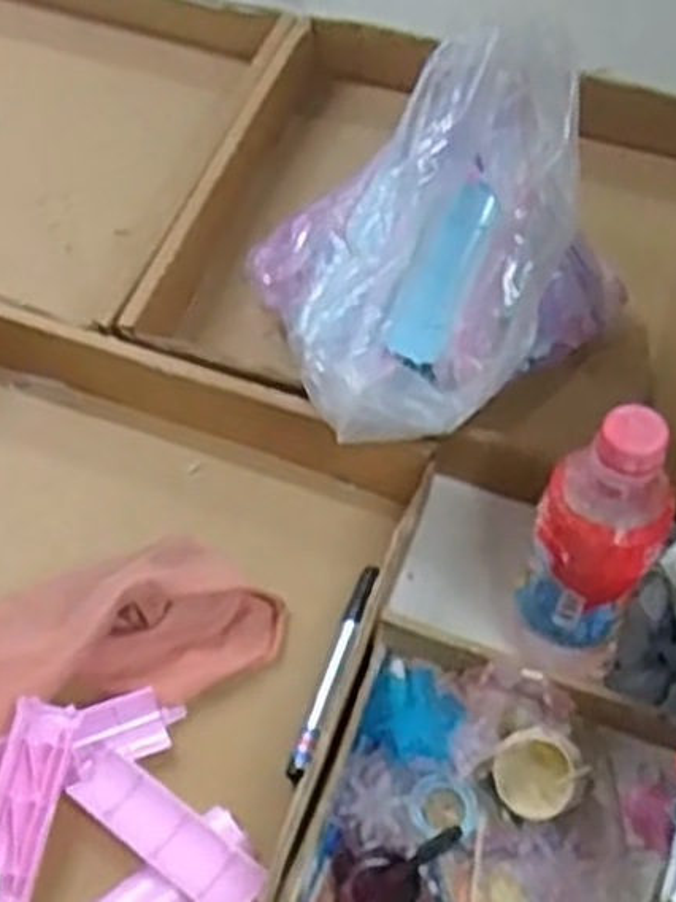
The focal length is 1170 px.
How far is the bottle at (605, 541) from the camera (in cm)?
60.5
